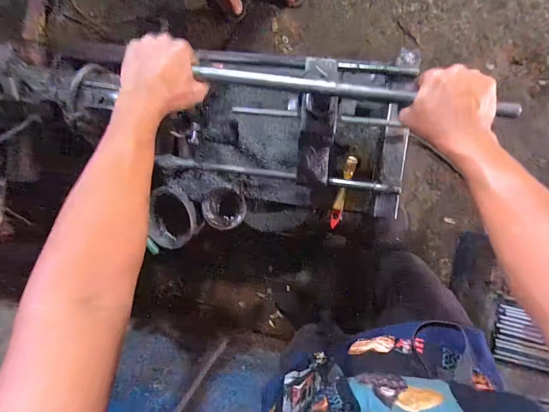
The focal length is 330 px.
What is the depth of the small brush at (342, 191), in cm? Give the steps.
Edges: (353, 155), (331, 229)
Actual size across the line of sight: about 15.2 cm
Apparent size = sqrt((353 - 331)^2 + (229 - 155)^2) = 77 px
Distance = focal length * actual size / apparent size = 330 * 15.2 / 77 = 65.1 cm
